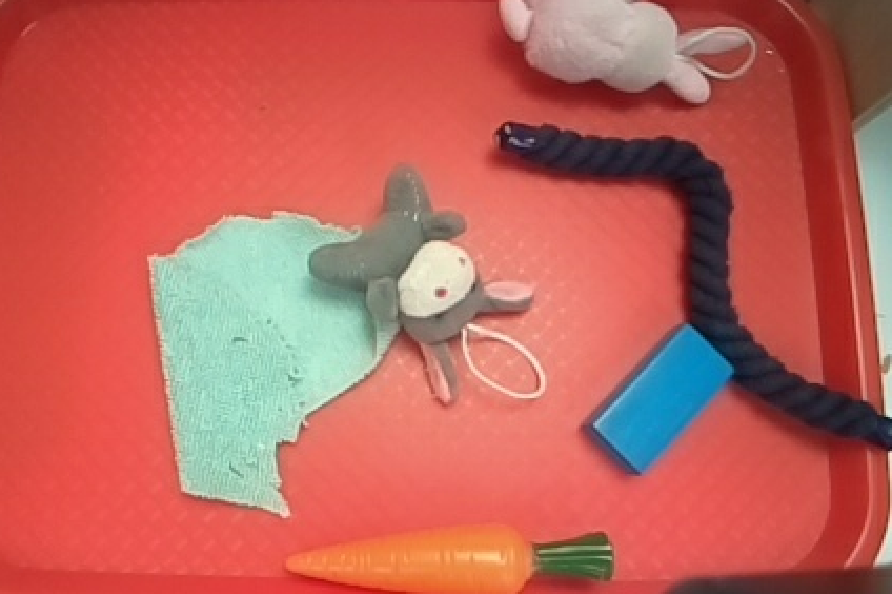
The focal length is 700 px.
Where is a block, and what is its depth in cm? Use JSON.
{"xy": [659, 399], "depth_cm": 28.5}
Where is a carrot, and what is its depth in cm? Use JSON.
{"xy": [444, 561], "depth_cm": 26.8}
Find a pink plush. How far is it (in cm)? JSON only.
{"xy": [602, 32], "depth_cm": 28.2}
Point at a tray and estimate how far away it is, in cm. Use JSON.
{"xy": [68, 100], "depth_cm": 30.9}
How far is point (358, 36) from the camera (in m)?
0.314
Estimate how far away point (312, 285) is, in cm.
29.7
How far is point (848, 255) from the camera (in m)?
0.294
